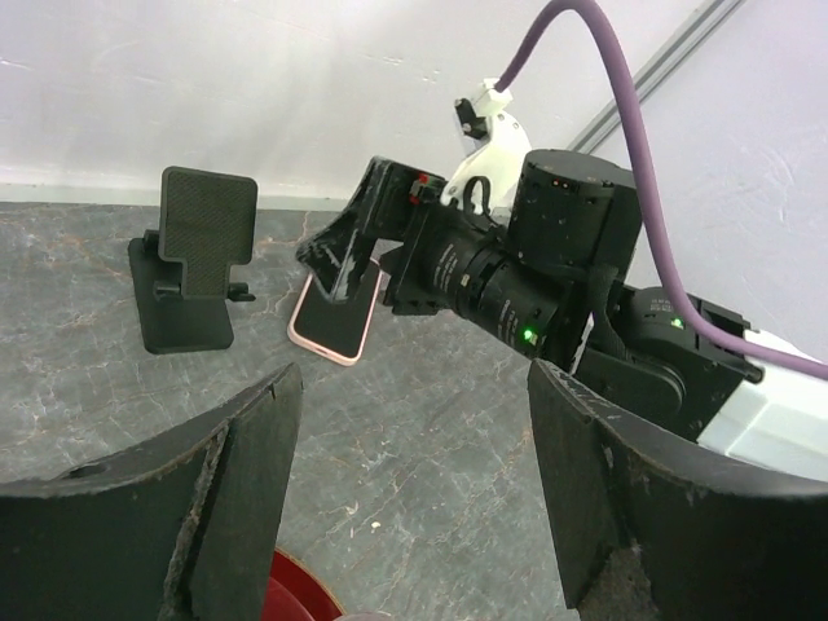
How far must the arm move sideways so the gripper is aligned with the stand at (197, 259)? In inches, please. left: 7 inches
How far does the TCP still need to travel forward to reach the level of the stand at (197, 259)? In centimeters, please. 19 centimeters
